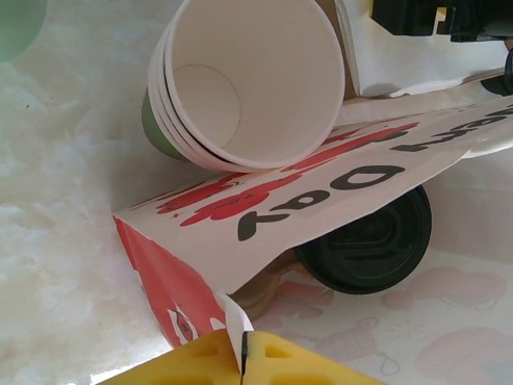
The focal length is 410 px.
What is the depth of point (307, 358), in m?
0.077
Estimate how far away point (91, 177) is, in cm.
30.6
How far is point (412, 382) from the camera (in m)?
0.193
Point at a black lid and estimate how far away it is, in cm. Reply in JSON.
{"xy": [373, 253], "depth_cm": 27.0}
